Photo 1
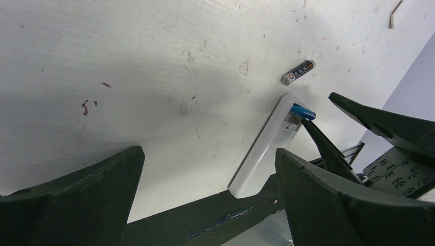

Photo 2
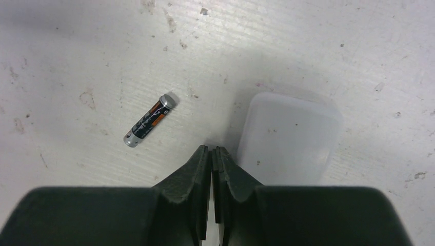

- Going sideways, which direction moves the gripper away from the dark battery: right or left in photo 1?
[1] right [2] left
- [2] left
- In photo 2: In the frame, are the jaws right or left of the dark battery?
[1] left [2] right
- [2] right
